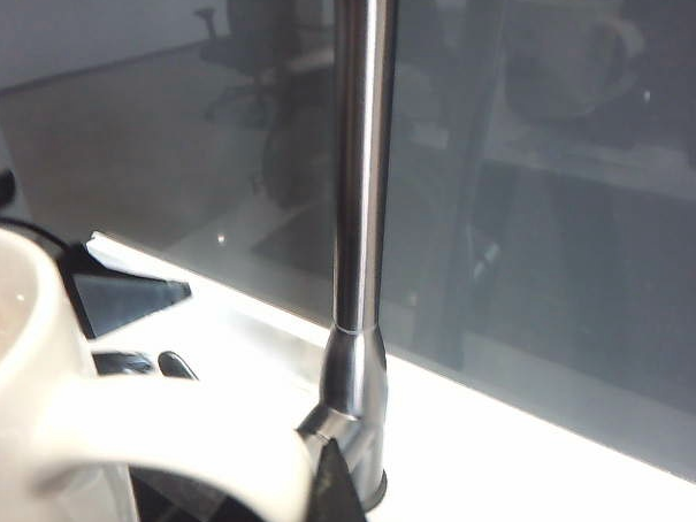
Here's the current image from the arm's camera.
Q1. What depth does the camera see the surface at column 171, row 406 at? Reply in plain English.
A1. I'd estimate 76 millimetres.

Q2. Tell me the distance from the camera to the surface at column 604, row 459. Reply in plain English.
A2. About 310 millimetres from the camera.

Q3. Which is farther from the spot the photo was taken from, the surface at column 619, row 1 or the surface at column 476, row 458? Reply in plain English.
A3. The surface at column 476, row 458, I'd say.

Q4. For the log: distance between the surface at column 619, row 1 and the surface at column 171, row 406? Reply in plain English.
A4. About 229 millimetres, straight-line.

